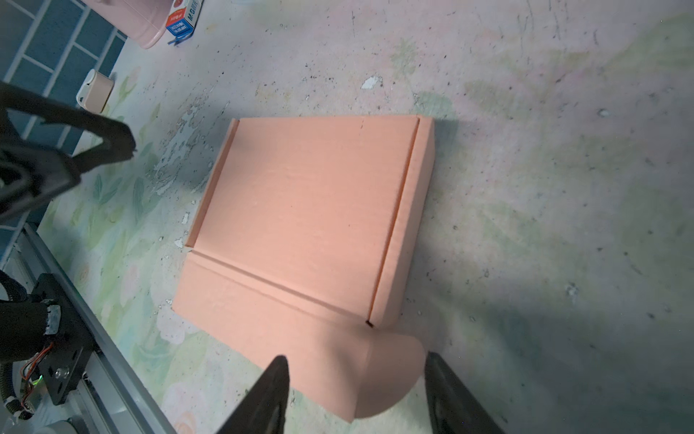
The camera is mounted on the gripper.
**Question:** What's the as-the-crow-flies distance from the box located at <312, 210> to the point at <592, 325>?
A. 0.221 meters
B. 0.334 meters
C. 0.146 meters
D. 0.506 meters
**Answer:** C

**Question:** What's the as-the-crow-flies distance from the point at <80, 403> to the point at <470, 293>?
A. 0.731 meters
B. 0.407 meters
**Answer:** B

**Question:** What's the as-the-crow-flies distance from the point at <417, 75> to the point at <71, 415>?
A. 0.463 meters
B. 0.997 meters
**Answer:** A

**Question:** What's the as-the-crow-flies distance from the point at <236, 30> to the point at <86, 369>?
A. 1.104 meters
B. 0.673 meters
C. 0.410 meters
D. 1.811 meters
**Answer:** C

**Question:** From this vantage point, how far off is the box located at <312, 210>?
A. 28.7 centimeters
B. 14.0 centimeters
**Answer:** B

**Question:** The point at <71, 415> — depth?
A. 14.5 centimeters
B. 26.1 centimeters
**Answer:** B

